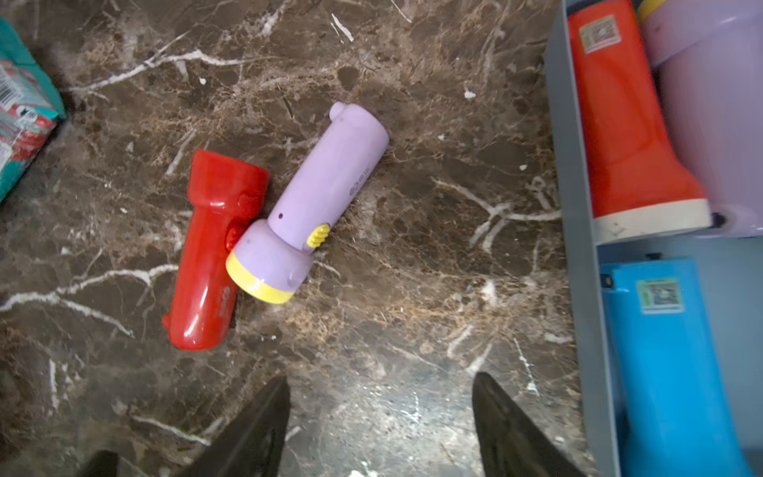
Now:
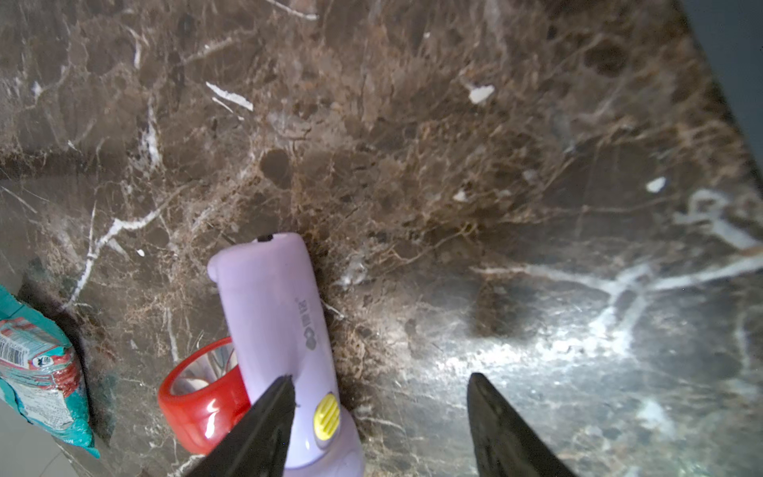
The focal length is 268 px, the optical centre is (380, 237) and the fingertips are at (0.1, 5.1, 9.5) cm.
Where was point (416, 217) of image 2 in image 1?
[414, 138]
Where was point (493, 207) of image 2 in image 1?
[454, 149]
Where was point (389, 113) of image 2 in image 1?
[425, 82]
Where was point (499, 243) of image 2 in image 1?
[450, 169]
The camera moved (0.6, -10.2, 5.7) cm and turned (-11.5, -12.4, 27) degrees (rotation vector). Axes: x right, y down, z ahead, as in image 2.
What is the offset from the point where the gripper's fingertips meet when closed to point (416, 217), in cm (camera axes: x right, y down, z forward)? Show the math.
In image 1: (414, 138)
Lens distortion: small
With the camera's turn undone = (414, 138) rotated by (11.5, 12.4, -27) degrees = (410, 48)
Disparity in y = 48 - 217 = -169 px
Pixels from centre = 48 - 237 = -189 px
Depth = (focal length * move down - pixels from centre * move ahead) / disparity = (268 * (-10.2) - (-189) * 5.7) / (-169) = (-2733.6 - (-1077.3)) / (-169) = -1656.3 / (-169) = 9.8 cm
Right of the camera = (x - centre x) * depth / focal length = (416 - 380) * 9.8 / 268 = 1.3 cm
Down from the camera = (y - centre y) * depth / focal length = (217 - 237) * 9.8 / 268 = -0.7 cm
Offset = (right, down, depth) - fingertips = (1.3, -0.7, 9.8) - (0.1, 5.1, 9.5) = (1.2, -5.8, 0.3) cm
If I closed now, would that point be between the fingertips? no
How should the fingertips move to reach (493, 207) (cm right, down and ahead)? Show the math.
In image 1: (454, 149)
Lens distortion: small
With the camera's turn undone = (454, 149) rotated by (11.5, 12.4, -27) degrees = (458, 32)
Disparity in y = 32 - 207 = -175 px
Pixels from centre = 32 - 237 = -205 px
Depth = (focal length * move down - pixels from centre * move ahead) / disparity = (268 * (-10.2) - (-205) * 5.7) / (-175) = (-2733.6 - (-1168.5)) / (-175) = -1565.1 / (-175) = 8.9 cm
Right of the camera = (x - centre x) * depth / focal length = (493 - 380) * 8.9 / 268 = 3.8 cm
Down from the camera = (y - centre y) * depth / focal length = (207 - 237) * 8.9 / 268 = -1.0 cm
Offset = (right, down, depth) - fingertips = (3.8, -1.0, 8.9) - (0.1, 5.1, 9.5) = (3.7, -6.1, -0.6) cm
If I closed now, would that point be between the fingertips? no
